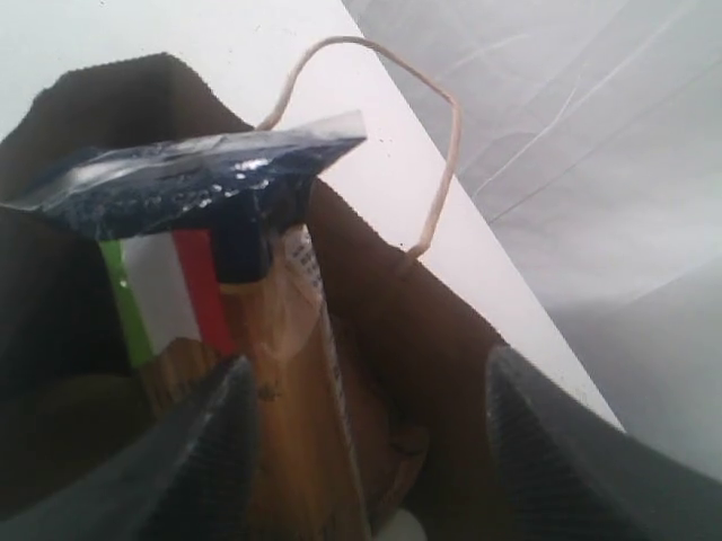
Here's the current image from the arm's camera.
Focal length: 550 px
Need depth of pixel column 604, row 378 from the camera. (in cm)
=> 69.1
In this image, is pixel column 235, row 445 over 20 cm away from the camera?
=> No.
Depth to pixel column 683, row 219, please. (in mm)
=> 578
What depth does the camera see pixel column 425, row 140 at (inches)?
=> 26.9
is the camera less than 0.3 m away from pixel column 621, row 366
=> No.
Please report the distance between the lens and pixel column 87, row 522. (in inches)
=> 2.5
